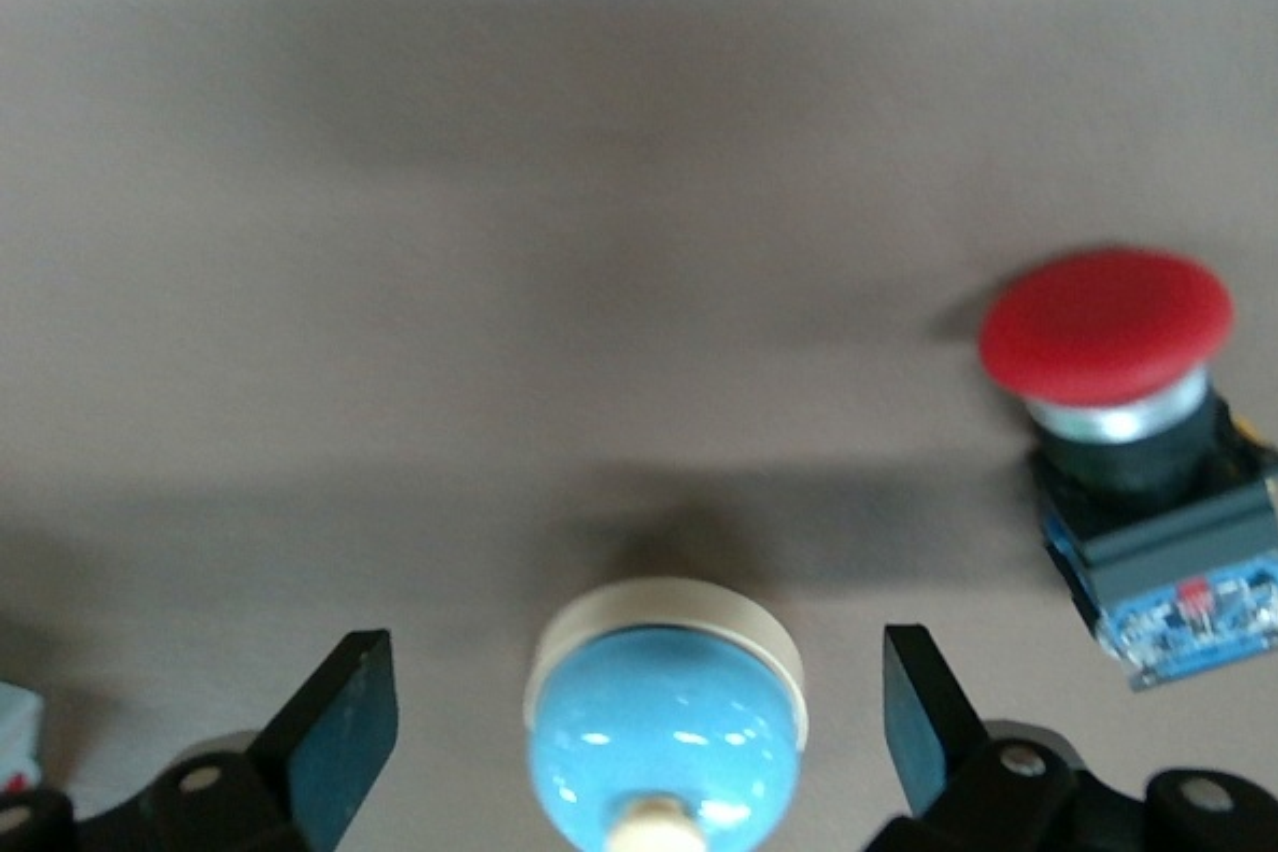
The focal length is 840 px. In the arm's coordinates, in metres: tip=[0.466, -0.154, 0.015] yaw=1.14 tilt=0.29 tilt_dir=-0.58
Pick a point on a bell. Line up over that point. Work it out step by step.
Bell: at (665, 734)
Going straight down, the gripper lands at: (648, 567)
Offset right in the picture ≈ 0.005 m
Offset up in the picture ≈ -0.019 m
Picture right, in the arm's axes = (cos(yaw), sin(yaw)) = (cos(1.14), sin(1.14)) = (0.418, 0.909)
Picture up, in the arm's axes = (-sin(yaw), cos(yaw)) = (-0.909, 0.418)
Move = offset right × picture right + offset up × picture up = 0.005 × (0.418, 0.909) + (-0.019) × (-0.909, 0.418) = (0.019, -0.003) m
New position = tip + move = (0.466, -0.154) + (0.019, -0.003) = (0.485, -0.157) m
Length of the move = √(0.019² + (-0.003)²) = 0.019 m
Lined up to begin with (within 0.02 m)? 0.019 < 0.02, so yes
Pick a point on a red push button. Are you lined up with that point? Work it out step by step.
Red push button: at (1132, 446)
Going straight down, the gripper lands at: (648, 567)
Offset right in the picture ≈ 0.083 m
Offset up in the picture ≈ 0.049 m
Picture right, in the arm's axes = (cos(yaw), sin(yaw)) = (cos(1.14), sin(1.14)) = (0.418, 0.909)
Picture up, in the arm's axes = (-sin(yaw), cos(yaw)) = (-0.909, 0.418)
Move = offset right × picture right + offset up × picture up = 0.083 × (0.418, 0.909) + 0.049 × (-0.909, 0.418) = (-0.010, 0.096) m
New position = tip + move = (0.466, -0.154) + (-0.010, 0.096) = (0.456, -0.058) m
Length of the move = √((-0.010)² + 0.096²) = 0.097 m
Lined up (within 0.02 m)? 0.097 ≥ 0.02, so no
